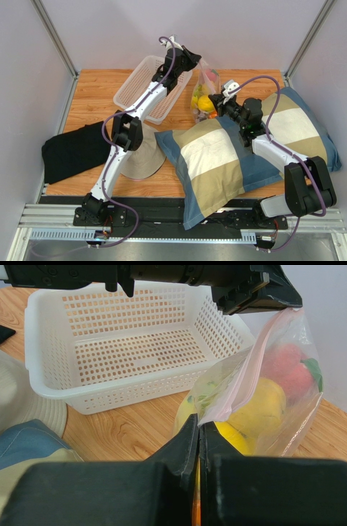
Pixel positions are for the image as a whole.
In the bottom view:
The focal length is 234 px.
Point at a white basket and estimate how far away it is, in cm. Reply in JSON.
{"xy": [122, 347], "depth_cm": 49.6}
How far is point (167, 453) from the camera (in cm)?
8.7
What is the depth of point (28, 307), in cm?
37.5
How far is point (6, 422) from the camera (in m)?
0.30
